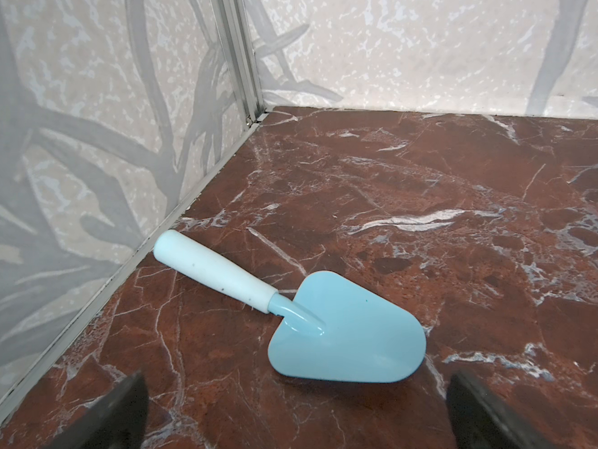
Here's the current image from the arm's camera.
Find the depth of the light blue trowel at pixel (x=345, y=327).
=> 0.194 m.
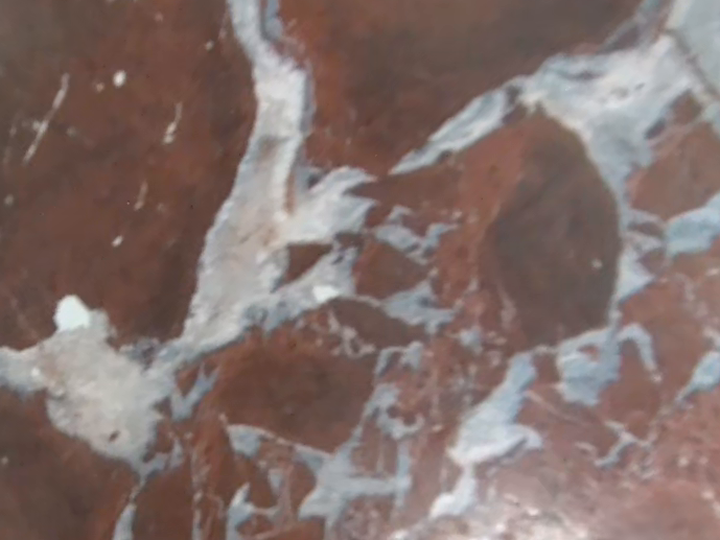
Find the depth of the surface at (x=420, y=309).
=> 0.105 m.
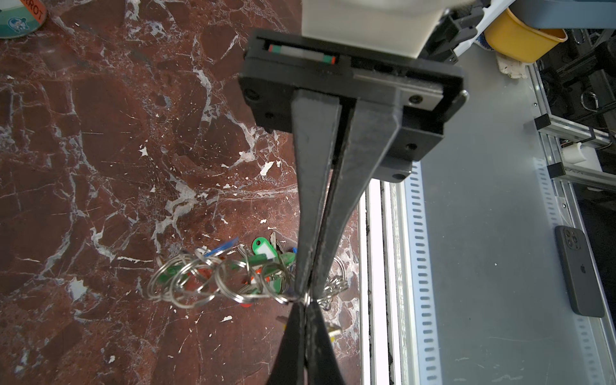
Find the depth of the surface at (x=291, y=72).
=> 0.094 m.
